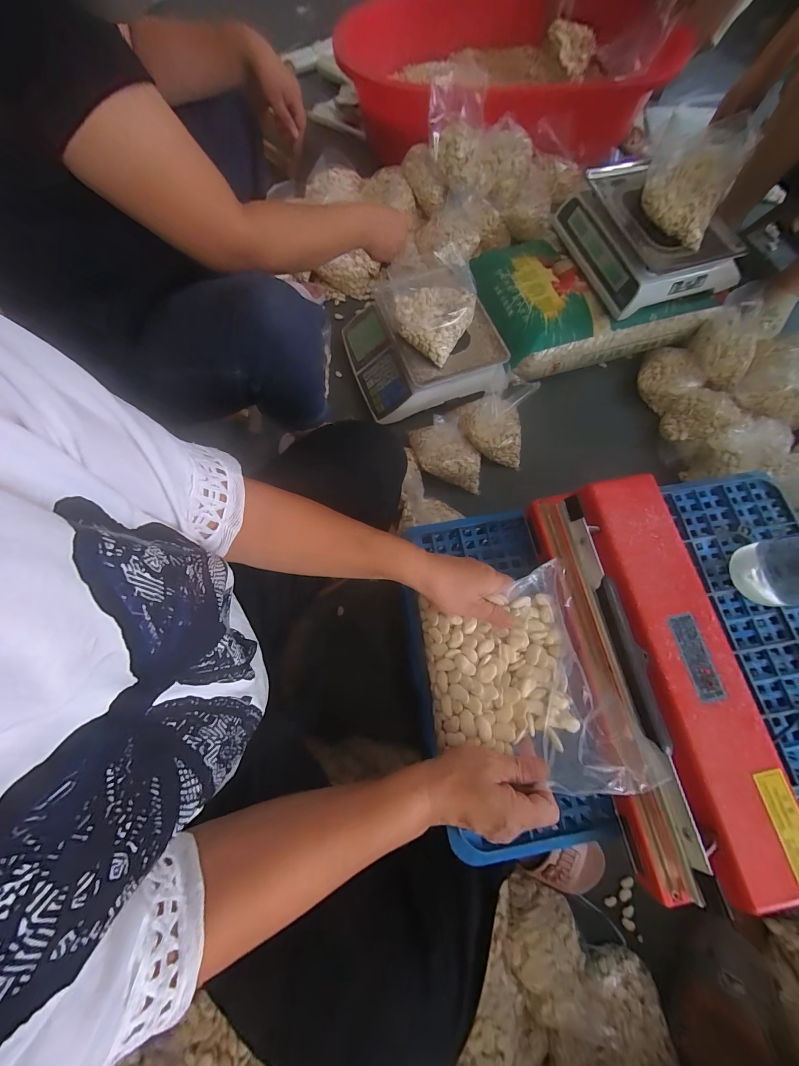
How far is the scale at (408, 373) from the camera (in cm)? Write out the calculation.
Endpoints: (347, 358), (509, 358)
Actual span ≈ 40.7 cm
Span in pixels = 509 − 347 = 162 px
Focal length ≈ 350 px
Distance = focal length × actual span / span in pixels = 350 × 40.7 / 162 = 87.9 cm
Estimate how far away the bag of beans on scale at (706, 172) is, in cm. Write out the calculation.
Endpoints: (747, 113), (676, 244)
Actual span ≈ 31.9 cm
Span in pixels = √((747 − 676)² + (244 − 113)²) = 149 px
Distance = focal length × actual span / span in pixels = 350 × 31.9 / 149 = 74.9 cm
